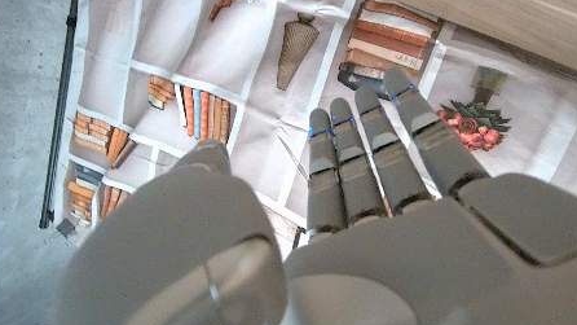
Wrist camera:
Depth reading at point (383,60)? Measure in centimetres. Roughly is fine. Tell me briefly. Roughly 44 cm.
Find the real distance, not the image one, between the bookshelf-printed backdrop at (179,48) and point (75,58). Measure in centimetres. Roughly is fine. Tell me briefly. roughly 39 cm
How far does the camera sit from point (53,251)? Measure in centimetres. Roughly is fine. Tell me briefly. Maybe 123 cm.
